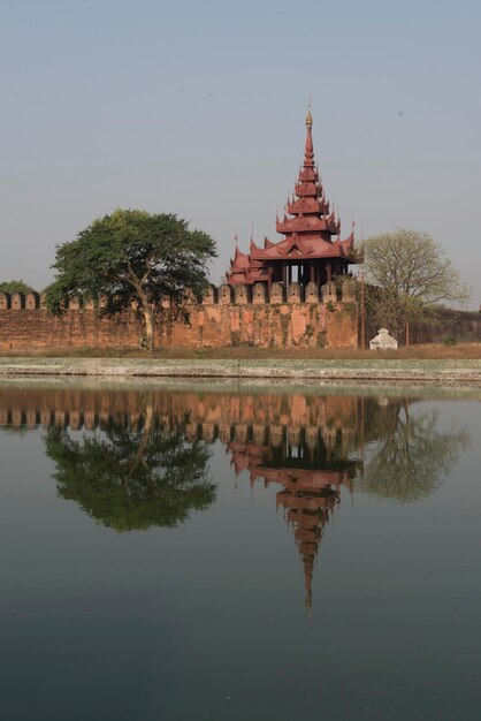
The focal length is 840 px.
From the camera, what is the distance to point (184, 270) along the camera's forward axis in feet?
145

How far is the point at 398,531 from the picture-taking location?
27.9 feet

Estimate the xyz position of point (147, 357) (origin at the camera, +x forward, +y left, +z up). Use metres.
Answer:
(40.19, 4.41, 0.14)

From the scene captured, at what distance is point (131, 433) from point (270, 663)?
11.2 m

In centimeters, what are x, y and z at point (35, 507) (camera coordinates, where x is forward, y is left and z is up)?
(972, 237, -169)

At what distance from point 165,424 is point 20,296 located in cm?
3633

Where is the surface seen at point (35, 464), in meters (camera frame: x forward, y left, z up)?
(12.71, 3.09, -1.57)

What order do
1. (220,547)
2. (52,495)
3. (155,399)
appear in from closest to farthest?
(220,547) → (52,495) → (155,399)

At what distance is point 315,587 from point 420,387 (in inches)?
928

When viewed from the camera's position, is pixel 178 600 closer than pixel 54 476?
Yes

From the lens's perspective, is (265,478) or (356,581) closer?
(356,581)

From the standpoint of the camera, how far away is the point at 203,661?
5250 mm

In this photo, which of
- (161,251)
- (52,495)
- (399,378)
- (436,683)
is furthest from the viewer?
(161,251)

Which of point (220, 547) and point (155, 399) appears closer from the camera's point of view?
point (220, 547)

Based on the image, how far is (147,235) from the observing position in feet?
139

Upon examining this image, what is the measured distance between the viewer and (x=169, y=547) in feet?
25.9

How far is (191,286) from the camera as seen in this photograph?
44812 mm

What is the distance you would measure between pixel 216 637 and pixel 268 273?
145 ft

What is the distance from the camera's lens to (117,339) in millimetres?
49281

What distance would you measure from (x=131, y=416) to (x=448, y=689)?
15.1m

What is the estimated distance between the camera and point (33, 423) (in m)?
18.4

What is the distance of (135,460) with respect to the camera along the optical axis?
42.4 ft

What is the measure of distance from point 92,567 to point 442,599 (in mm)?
2927
